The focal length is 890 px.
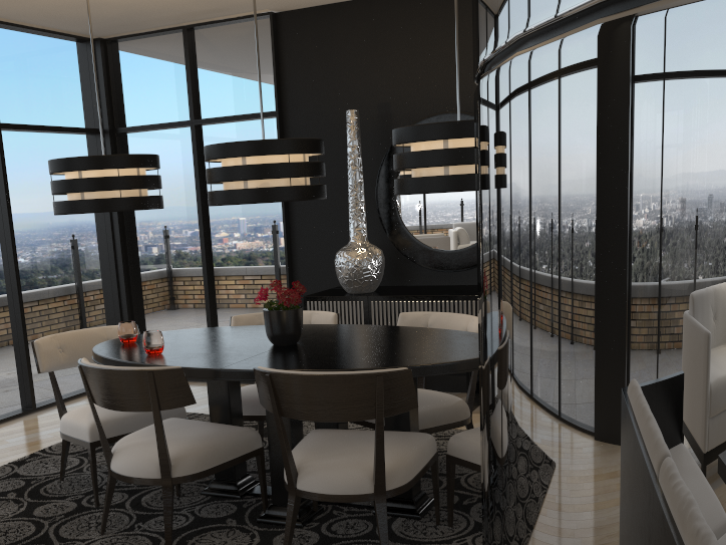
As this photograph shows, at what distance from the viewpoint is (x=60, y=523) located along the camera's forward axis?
3.93 meters

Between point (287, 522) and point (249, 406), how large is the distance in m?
1.18

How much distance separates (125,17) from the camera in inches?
252

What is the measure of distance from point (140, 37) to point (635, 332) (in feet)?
23.8

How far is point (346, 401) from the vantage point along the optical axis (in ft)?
10.5

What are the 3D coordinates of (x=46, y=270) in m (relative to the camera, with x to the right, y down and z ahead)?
(-2.37, -0.02, 6.56)

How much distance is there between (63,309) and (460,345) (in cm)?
396

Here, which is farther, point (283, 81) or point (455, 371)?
point (283, 81)

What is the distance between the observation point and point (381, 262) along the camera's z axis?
19.9 ft

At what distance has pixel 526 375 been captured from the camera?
0.35m

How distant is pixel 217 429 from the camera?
3.86 metres

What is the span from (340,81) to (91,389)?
3485mm

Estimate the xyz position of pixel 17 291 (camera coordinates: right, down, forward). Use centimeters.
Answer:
(-246, 13, 621)

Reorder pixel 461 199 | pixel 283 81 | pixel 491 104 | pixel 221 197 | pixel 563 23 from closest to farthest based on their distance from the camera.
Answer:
pixel 563 23 < pixel 491 104 < pixel 221 197 < pixel 461 199 < pixel 283 81

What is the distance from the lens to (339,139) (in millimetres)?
6512

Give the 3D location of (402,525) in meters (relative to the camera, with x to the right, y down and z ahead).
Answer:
(0.17, 1.09, 3.75)

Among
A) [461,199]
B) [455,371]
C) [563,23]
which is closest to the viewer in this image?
[563,23]

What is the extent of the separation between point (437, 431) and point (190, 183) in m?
3.62

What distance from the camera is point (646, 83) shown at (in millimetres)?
271

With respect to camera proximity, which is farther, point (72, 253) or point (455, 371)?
point (72, 253)

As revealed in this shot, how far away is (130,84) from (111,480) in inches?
165

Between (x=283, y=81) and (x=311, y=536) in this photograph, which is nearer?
(x=311, y=536)

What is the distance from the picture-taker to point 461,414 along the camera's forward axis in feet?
14.0
